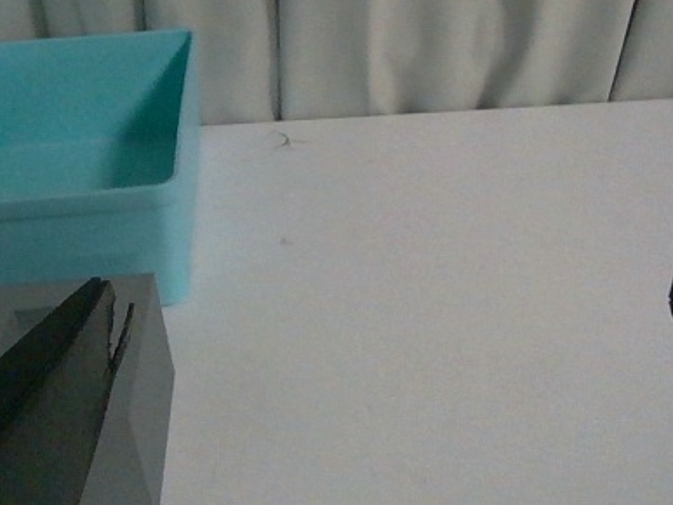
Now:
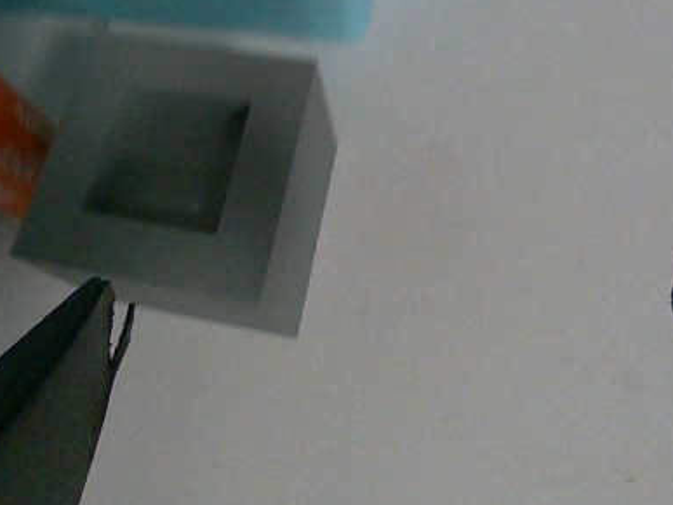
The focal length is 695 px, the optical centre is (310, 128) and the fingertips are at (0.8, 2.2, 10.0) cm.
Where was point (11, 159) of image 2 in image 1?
out of view
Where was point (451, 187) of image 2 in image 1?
[266, 381]
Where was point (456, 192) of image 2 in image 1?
[270, 384]
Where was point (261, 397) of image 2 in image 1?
out of view
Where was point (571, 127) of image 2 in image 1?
[345, 329]
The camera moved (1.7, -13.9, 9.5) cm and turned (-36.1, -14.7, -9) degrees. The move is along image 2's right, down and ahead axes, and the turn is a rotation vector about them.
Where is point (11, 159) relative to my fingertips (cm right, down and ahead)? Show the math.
Match in image 1: out of view, so can't triangulate
Estimated depth ≈ 28.0 cm
Right of the camera = (x − centre x) × depth ÷ focal length = (11 − 310) × 28.0 ÷ 695 = -12.0 cm
Down from the camera = (y − centre y) × depth ÷ focal length = (159 − 128) × 28.0 ÷ 695 = 1.2 cm
From the fingertips = (right, down, depth) − fingertips = (-12.0, 1.2, 28.0) − (0.8, 2.2, 10.0) = (-12.8, -1.0, 18.0) cm
Between the fingers? no
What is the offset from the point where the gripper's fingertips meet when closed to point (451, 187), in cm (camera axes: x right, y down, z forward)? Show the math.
Match in image 1: (266, 381)
Lens distortion: small
Corrected for the turn = (266, 381) rotated by (36.1, 14.7, 9) degrees = (447, -68)
Parallax in y = -68 − 187 = -255 px
Pixels from centre = -68 − 128 = -196 px
Depth = (focal length × move down − pixels from centre × move ahead) ÷ parallax = (695 × (-13.9) − (-196) × 9.5) ÷ (-255) = (-9660.5 − (-1862)) ÷ (-255) = -7798.5 ÷ (-255) = 30.6 cm
Right of the camera = (x − centre x) × depth ÷ focal length = (451 − 310) × 30.6 ÷ 695 = 6.2 cm
Down from the camera = (y − centre y) × depth ÷ focal length = (187 − 128) × 30.6 ÷ 695 = 2.6 cm
From the fingertips = (right, down, depth) − fingertips = (6.2, 2.6, 30.6) − (0.8, 2.2, 10.0) = (5.4, 0.4, 20.6) cm
Between the fingers? no
